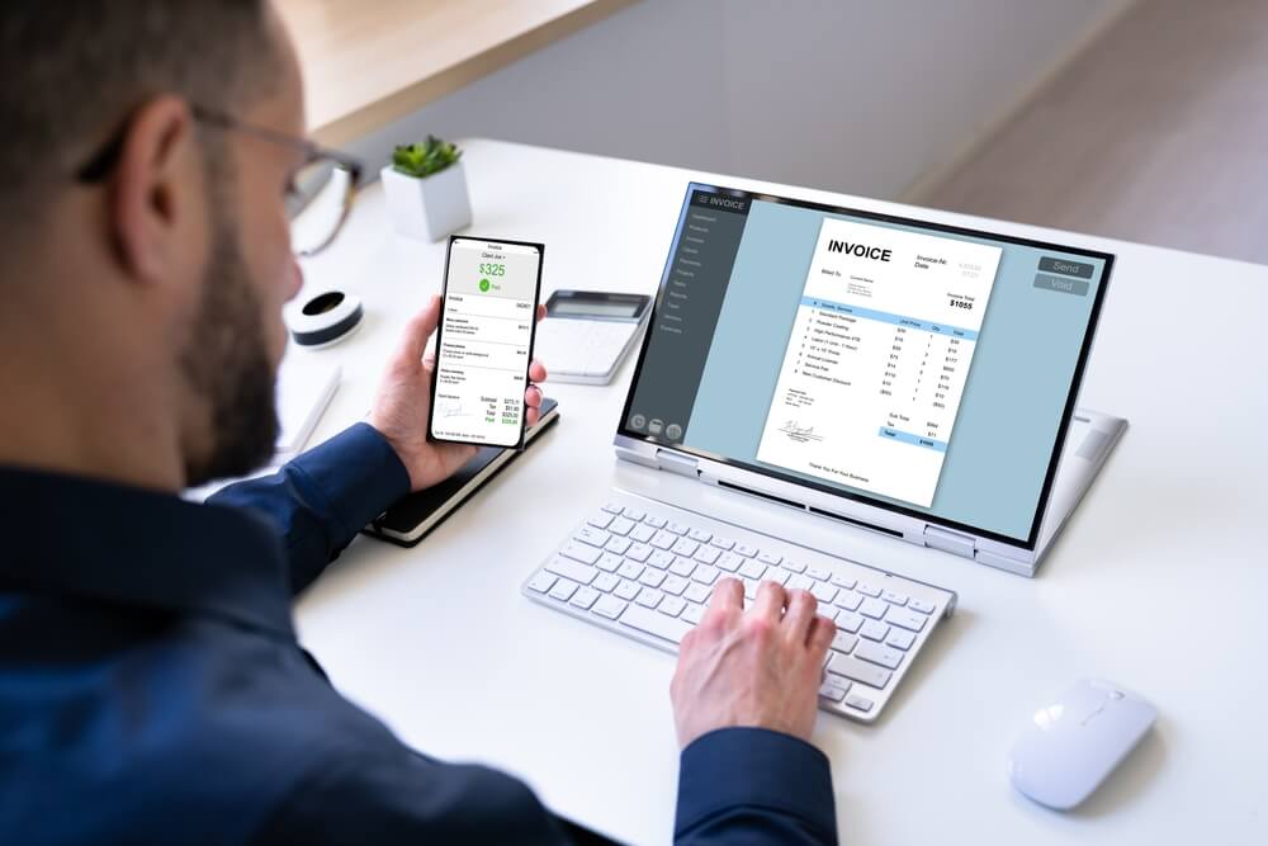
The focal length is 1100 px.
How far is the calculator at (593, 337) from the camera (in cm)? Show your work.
Edges: (536, 329), (641, 329)
Real span: about 12.0 cm
Apparent span = 641 - 536 = 105 px
Depth = focal length * real span / apparent span = 1100 * 12.0 / 105 = 125.7 cm
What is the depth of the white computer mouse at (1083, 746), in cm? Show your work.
Edges: (1126, 690), (1025, 798)
Real span: about 9.8 cm
Apparent span = sqrt((1126 - 1025)^2 + (798 - 690)^2) = 148 px
Depth = focal length * real span / apparent span = 1100 * 9.8 / 148 = 72.8 cm
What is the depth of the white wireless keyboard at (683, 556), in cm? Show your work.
Edges: (562, 542), (914, 660)
Real span: about 30.7 cm
Apparent span = sqrt((914 - 562)^2 + (660 - 542)^2) = 371 px
Depth = focal length * real span / apparent span = 1100 * 30.7 / 371 = 91.0 cm
